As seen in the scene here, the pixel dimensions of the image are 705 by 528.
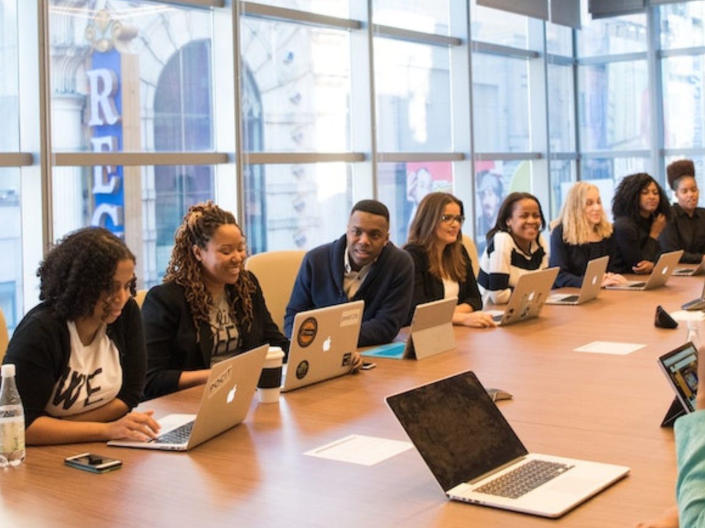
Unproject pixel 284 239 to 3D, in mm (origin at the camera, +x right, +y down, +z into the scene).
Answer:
(-439, -156, 7352)

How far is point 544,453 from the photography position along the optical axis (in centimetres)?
246

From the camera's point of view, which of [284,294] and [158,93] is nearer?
[284,294]

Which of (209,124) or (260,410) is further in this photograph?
(209,124)

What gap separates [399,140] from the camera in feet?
27.2

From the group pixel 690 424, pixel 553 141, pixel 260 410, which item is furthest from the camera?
pixel 553 141

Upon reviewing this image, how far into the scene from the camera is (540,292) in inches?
189

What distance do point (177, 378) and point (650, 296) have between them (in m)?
2.89

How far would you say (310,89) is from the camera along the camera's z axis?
7497 mm

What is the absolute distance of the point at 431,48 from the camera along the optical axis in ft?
28.4

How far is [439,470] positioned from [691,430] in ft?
1.91

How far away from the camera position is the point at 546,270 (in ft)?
15.7

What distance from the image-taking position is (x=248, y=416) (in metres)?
3.00

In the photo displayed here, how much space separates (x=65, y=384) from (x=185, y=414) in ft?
1.08

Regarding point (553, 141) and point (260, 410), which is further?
point (553, 141)

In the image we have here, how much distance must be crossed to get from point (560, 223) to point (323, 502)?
165 inches

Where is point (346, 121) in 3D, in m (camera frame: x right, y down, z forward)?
(-0.04, -0.98, 7.83)

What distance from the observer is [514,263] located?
5774 mm

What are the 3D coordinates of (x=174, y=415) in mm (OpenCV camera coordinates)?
(-472, 402, 3005)

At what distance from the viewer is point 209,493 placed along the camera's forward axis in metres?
2.27

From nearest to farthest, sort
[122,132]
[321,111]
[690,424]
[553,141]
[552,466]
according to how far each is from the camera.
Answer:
[690,424]
[552,466]
[122,132]
[321,111]
[553,141]

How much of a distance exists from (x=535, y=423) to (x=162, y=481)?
3.08 ft

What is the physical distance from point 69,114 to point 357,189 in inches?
103
